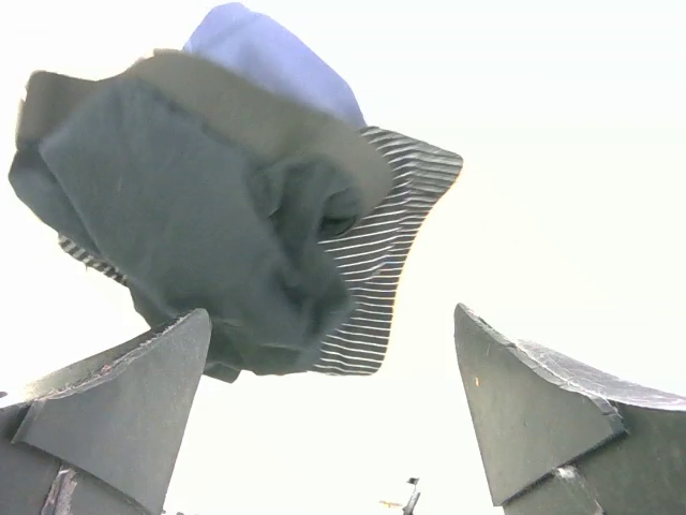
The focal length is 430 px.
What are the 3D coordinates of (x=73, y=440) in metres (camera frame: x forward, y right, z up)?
(0.075, -0.048, -0.032)

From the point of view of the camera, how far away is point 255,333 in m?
0.212

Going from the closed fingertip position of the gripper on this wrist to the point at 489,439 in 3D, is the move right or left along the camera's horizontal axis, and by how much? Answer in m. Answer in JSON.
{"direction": "right", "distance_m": 0.044}

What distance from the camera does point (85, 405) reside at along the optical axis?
0.255ft

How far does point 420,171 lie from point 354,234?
0.053 m

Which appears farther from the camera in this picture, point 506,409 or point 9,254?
point 9,254

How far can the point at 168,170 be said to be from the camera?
0.180 meters

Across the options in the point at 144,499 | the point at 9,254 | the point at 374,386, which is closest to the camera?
the point at 144,499

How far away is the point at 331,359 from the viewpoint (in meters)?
0.251

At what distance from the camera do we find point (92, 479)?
8.0cm

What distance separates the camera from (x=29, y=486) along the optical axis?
66 millimetres

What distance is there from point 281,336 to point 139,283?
7.1 centimetres

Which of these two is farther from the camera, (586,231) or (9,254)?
(586,231)

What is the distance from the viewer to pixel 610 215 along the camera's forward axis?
1.301 feet

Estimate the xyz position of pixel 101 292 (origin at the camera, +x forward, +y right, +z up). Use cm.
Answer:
(29.5, -17.1, -2.2)

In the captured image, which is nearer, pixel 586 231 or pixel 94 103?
pixel 94 103

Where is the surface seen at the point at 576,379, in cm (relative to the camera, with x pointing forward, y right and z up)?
(8.1, 4.4, -2.3)

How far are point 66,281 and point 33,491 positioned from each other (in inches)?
10.30

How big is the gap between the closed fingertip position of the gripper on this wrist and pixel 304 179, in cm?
7.2

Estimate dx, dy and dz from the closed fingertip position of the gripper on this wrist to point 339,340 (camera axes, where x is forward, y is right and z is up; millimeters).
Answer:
(99, 2, -27)

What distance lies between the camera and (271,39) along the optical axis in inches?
9.44

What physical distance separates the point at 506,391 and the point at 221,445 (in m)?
0.296

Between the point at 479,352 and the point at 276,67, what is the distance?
0.198m

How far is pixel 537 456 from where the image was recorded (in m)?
0.084

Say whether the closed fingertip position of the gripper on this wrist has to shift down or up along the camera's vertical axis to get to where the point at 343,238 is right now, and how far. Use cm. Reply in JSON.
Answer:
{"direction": "up", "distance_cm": 3.1}

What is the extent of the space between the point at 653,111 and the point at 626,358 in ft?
0.774

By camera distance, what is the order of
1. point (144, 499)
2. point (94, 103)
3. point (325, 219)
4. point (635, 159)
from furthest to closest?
point (635, 159) → point (325, 219) → point (94, 103) → point (144, 499)
